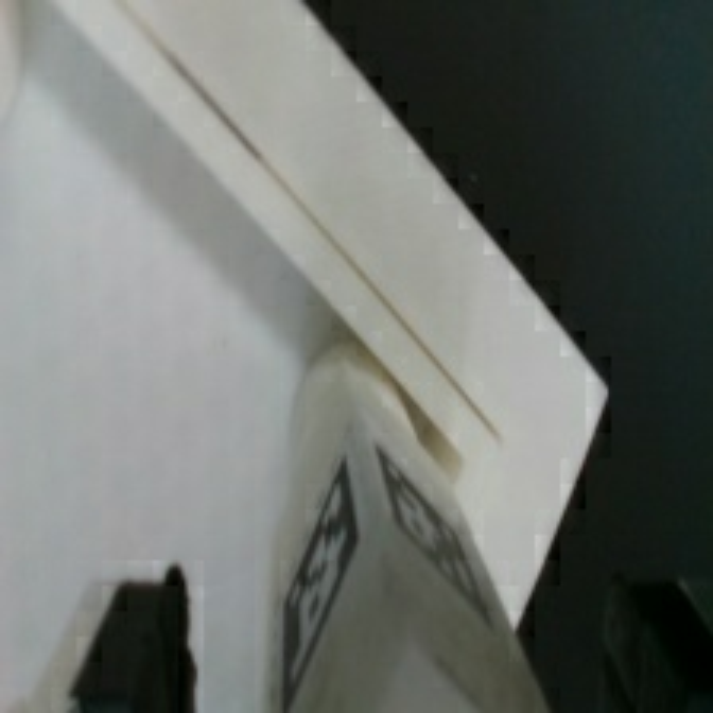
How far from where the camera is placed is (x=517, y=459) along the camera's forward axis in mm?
129

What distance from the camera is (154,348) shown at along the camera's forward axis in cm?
13.9

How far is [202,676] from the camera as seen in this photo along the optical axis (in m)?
0.151

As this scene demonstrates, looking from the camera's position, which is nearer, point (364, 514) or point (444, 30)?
point (364, 514)

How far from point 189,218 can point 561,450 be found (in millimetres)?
104

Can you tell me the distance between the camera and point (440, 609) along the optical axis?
68 mm

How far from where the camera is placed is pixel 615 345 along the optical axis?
0.523 feet

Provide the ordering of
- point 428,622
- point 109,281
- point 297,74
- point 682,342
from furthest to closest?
1. point 682,342
2. point 109,281
3. point 297,74
4. point 428,622

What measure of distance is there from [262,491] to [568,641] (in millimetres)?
106

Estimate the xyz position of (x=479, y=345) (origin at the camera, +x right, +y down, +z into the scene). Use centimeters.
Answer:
(2.9, -0.1, 12.4)

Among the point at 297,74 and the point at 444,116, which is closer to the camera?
the point at 297,74

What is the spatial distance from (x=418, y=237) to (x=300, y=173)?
29 mm

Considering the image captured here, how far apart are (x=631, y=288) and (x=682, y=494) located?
0.151 feet

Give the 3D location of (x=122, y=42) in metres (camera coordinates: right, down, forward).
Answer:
(-0.050, -0.036, 0.106)

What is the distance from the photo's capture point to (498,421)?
12.7 centimetres

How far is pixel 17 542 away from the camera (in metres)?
0.140

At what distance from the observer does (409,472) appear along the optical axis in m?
0.101

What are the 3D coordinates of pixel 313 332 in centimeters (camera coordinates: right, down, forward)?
(-1.4, -0.3, 14.4)

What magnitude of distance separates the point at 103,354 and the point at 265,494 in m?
0.049

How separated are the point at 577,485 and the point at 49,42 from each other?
16.8 cm

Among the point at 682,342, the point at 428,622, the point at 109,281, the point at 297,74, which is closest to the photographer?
the point at 428,622

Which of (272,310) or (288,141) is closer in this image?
(288,141)

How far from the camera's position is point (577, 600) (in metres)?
0.169
